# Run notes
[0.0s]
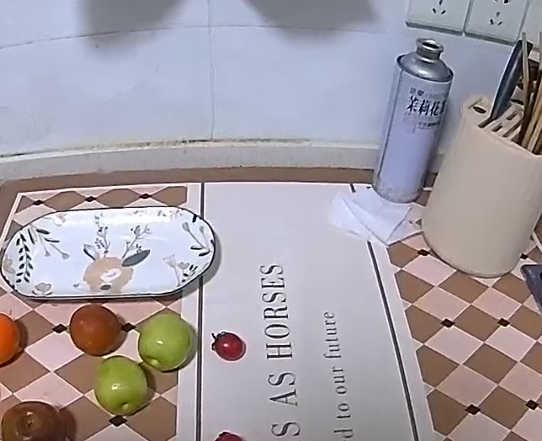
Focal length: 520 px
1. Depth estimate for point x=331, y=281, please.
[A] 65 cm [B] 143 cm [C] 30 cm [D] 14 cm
[A]
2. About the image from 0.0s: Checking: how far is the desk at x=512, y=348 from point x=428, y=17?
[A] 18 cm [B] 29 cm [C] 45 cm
[C]
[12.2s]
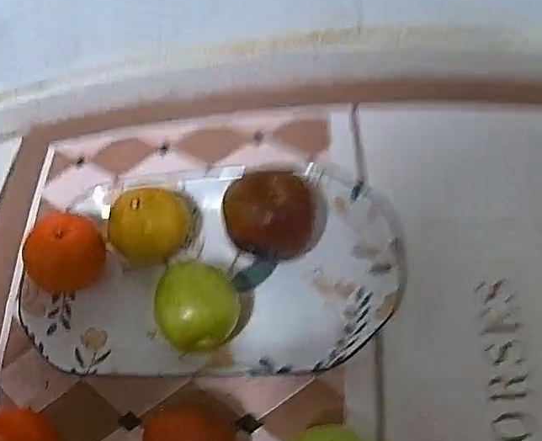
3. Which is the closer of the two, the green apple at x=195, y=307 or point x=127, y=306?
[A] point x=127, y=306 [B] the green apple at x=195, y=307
[B]
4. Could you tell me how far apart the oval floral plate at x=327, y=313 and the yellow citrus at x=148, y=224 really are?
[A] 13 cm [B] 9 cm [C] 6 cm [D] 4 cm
[A]
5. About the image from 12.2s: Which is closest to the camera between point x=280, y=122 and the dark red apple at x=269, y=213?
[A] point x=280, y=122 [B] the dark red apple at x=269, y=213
[B]
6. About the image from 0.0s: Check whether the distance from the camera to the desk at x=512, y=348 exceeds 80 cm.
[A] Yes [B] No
[B]
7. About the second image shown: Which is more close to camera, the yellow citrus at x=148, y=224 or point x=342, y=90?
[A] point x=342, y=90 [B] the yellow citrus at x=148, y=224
[B]
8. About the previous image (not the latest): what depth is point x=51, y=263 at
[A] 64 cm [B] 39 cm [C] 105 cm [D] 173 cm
[A]
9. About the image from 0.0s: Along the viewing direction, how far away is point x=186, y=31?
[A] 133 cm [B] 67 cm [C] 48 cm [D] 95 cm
[B]
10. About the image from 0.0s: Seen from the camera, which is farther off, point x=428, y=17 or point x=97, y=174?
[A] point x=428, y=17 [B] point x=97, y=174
[B]
